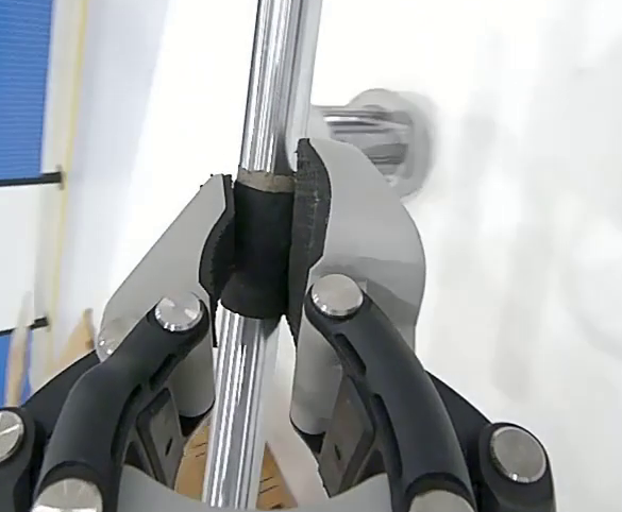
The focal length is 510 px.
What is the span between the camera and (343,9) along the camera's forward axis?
27.0 centimetres

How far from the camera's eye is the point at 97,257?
2.870 metres

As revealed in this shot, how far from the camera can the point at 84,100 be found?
2.754 metres

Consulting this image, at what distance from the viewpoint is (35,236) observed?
332.2 centimetres

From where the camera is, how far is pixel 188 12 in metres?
0.407

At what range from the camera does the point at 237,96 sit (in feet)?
1.210

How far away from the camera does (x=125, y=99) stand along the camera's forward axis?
2.292m

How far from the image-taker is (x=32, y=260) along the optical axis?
3410mm
